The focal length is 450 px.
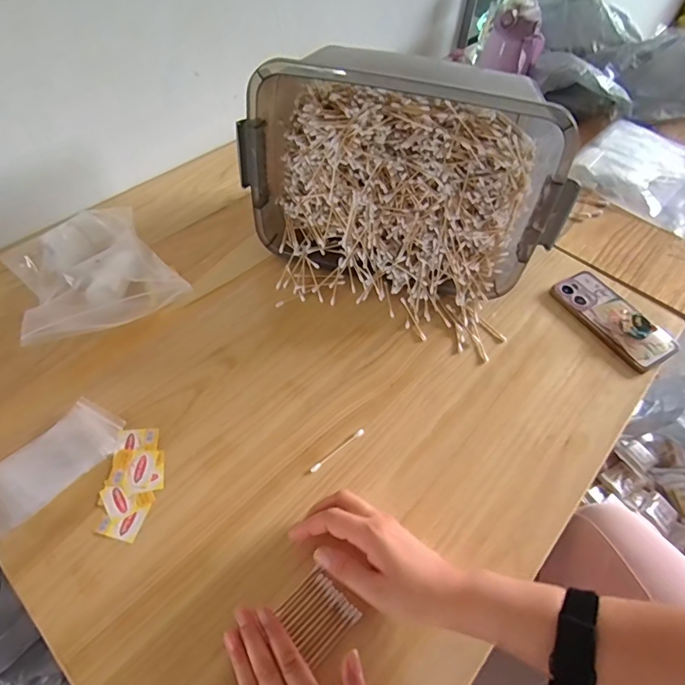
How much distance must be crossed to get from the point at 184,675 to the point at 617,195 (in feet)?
3.04

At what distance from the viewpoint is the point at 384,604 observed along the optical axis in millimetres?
361

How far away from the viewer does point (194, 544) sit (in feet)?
1.42

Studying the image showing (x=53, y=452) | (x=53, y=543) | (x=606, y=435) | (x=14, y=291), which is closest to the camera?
(x=53, y=543)

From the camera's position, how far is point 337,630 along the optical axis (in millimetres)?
396

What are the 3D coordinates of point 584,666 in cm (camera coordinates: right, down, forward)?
(16.2, 21.7, 30.3)

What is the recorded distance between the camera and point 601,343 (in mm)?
604

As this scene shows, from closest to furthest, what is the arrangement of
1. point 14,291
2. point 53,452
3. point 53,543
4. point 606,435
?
1. point 53,543
2. point 53,452
3. point 606,435
4. point 14,291

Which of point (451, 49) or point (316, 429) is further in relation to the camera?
point (451, 49)

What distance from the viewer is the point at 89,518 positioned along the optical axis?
17.38 inches

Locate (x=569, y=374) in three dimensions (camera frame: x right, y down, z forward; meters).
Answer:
(0.285, 0.040, 0.569)

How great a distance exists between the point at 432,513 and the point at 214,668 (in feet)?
0.77

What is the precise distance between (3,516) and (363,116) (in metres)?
0.58

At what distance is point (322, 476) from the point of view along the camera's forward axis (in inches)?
18.71

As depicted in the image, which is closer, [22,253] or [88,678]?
[88,678]

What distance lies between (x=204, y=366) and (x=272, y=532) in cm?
21.4

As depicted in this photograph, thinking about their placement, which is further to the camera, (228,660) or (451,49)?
(451,49)

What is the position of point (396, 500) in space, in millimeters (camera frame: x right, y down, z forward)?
(55, 162, 462)

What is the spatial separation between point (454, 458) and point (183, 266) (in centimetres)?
45.6

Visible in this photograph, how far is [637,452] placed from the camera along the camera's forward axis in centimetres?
94.1

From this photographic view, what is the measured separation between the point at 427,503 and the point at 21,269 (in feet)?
1.93

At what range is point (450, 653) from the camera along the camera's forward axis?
39.2cm

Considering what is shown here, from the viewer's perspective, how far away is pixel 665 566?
1.457 feet
